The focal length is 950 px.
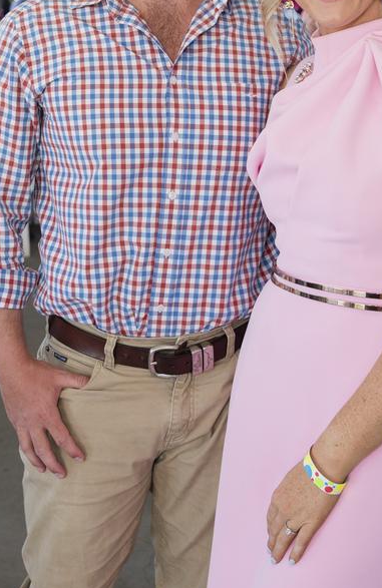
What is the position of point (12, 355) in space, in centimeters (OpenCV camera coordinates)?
(-30, 10, 161)

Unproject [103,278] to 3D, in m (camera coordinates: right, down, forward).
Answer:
(-0.14, -0.03, 1.56)

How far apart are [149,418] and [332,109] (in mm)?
617

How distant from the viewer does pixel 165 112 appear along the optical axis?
60.6 inches

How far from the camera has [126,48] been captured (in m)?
1.53

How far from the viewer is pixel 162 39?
157 cm

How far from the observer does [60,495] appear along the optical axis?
164cm

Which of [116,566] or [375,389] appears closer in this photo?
[375,389]

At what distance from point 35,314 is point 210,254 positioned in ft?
11.8

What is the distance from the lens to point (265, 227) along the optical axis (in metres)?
1.70

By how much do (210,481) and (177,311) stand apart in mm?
330

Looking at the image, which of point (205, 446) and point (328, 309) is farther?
point (205, 446)

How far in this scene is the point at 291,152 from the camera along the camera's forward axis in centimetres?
134

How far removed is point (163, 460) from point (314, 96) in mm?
722

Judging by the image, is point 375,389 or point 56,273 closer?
point 375,389

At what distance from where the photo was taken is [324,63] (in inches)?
54.4

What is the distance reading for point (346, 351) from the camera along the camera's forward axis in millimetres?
1296

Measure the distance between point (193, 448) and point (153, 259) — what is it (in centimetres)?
35

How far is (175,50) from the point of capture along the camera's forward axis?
5.15ft

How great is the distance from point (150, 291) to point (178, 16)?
18.2 inches

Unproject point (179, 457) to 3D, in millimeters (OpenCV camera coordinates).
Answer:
(-19, 287, 1683)
